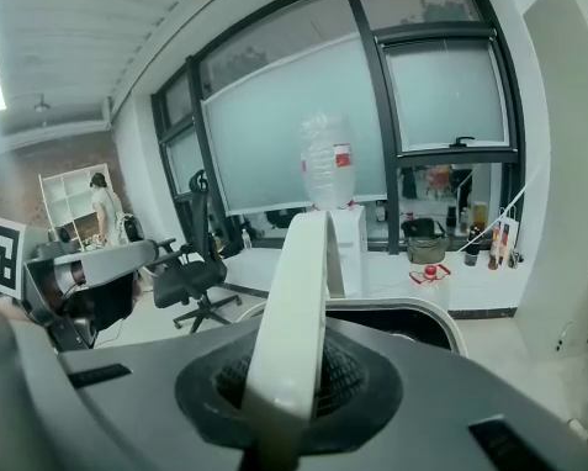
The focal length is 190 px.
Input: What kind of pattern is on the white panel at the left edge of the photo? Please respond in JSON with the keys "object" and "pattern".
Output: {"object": "white panel", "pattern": "black-and-white blocky square marker"}
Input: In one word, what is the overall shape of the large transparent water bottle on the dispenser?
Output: Cylindrical
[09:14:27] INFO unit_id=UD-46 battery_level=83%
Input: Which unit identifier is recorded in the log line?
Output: UD-46
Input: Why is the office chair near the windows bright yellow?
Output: The office chair near the windows is black, not yellow.
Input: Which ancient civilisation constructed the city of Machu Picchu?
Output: The Inca civilisation
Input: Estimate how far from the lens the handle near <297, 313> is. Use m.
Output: 0.07 metres
